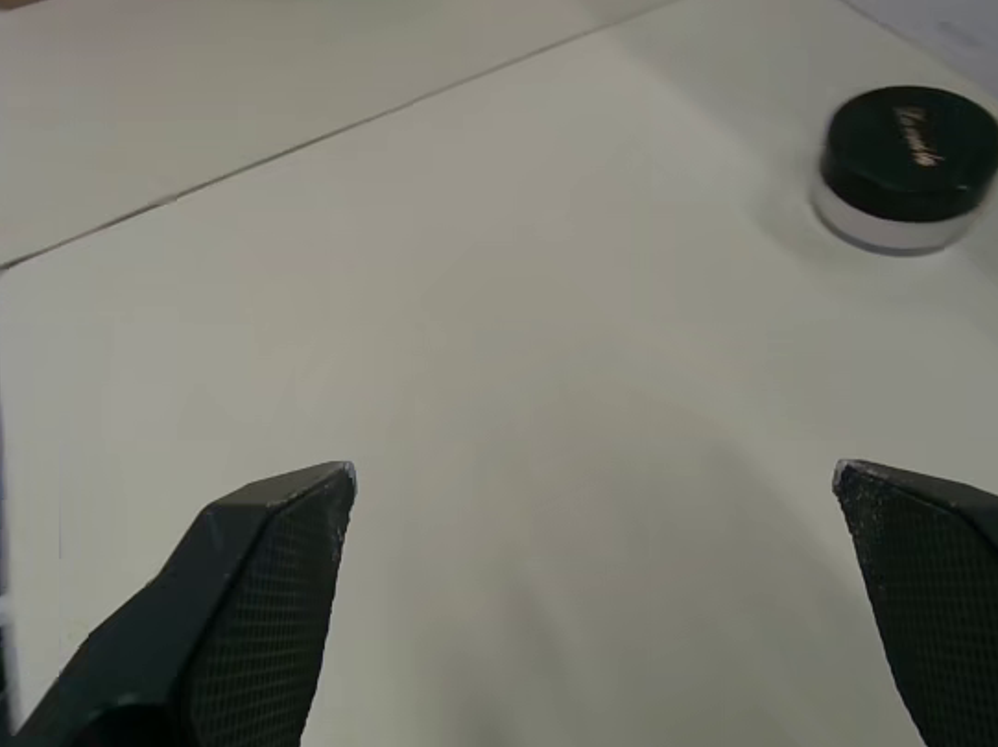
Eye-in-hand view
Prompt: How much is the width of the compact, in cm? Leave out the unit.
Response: 4.9

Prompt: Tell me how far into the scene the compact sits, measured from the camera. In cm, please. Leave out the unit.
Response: 22.1

